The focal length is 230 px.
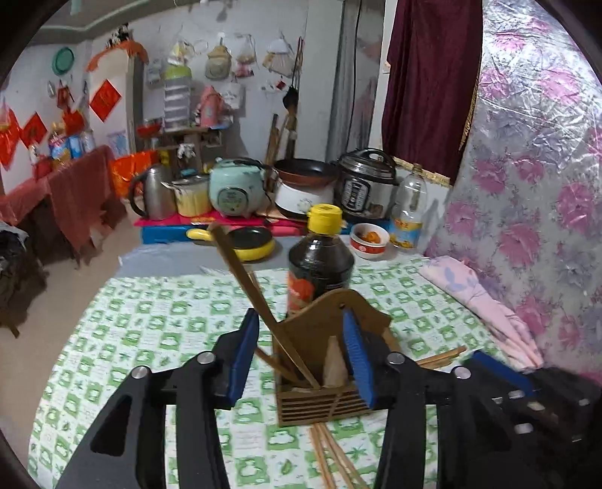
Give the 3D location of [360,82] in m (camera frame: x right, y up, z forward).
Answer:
(0.551, 1.638, 1.680)

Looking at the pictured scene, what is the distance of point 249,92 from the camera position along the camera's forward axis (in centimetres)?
176.4

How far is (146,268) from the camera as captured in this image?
556mm

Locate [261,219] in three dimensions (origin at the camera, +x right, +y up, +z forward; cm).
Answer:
(-15.5, 14.1, 86.9)

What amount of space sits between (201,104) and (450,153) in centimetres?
187.5

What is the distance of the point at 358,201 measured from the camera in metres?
0.840

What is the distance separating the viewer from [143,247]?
674 mm

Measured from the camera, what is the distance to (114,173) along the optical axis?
1341 mm

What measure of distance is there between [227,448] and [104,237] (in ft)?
6.574

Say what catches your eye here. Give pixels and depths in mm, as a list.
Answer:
- wooden holder [320,361]: 269 mm

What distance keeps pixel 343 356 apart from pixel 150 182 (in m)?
0.921

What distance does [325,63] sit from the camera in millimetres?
1536

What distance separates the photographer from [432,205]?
0.737 m

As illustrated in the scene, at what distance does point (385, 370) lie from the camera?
7.5cm

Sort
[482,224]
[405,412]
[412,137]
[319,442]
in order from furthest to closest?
1. [412,137]
2. [482,224]
3. [319,442]
4. [405,412]

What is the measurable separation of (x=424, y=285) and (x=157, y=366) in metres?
0.639

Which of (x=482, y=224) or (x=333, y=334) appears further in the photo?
(x=482, y=224)

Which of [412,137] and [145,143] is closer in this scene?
[412,137]
